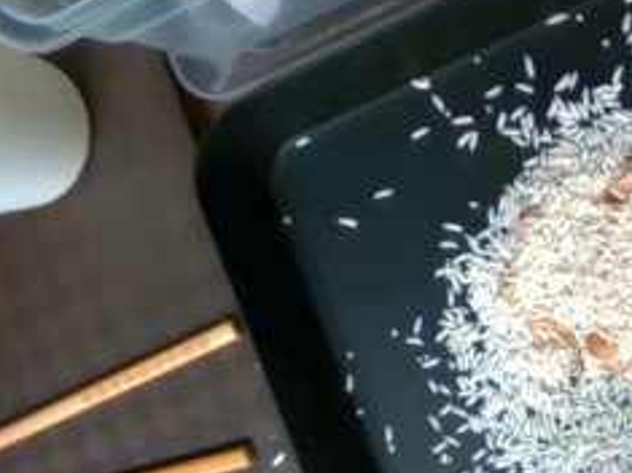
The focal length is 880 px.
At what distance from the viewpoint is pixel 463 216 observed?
0.975 feet

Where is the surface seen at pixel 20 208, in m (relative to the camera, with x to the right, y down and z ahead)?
(-0.112, -0.010, 0.339)

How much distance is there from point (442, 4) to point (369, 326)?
111 mm

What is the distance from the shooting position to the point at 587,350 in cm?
28.2

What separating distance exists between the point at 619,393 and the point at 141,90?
20.6 centimetres

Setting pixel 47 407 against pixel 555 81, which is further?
pixel 47 407

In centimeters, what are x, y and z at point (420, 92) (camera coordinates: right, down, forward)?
(3.6, -4.8, 30.2)

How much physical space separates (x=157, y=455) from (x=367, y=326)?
0.10 metres

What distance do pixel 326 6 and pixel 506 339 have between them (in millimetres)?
129

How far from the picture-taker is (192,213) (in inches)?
13.13

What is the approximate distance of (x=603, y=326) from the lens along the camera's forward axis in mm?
280

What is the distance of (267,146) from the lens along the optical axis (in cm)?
31.3

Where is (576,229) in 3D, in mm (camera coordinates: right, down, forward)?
(86, -2, 283)

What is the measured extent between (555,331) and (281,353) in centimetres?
9.4

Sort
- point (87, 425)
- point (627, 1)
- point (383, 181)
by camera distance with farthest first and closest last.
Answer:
point (87, 425), point (383, 181), point (627, 1)

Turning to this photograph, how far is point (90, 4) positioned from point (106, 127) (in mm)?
120

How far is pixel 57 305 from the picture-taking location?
35.5cm

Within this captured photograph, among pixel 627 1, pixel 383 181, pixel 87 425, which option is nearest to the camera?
pixel 627 1

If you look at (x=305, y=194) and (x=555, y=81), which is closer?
(x=555, y=81)

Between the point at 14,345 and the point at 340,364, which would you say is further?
the point at 14,345

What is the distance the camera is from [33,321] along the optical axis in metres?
0.36

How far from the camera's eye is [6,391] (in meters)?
0.36

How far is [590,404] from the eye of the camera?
0.28 meters
